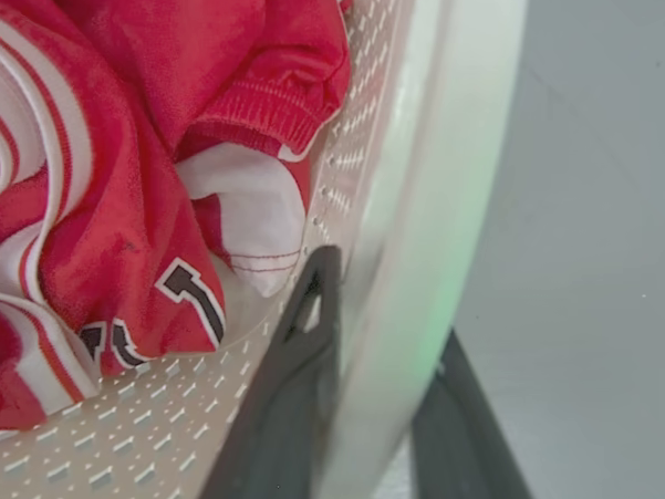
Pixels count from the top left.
pixel (x=641, y=241) observed depth:
23.5 centimeters
Euclidean distance pixel (x=100, y=240) to pixel (x=68, y=264):
1.3 centimeters
nearer the camera, pixel (x=617, y=249) or pixel (x=68, y=264):
pixel (x=68, y=264)
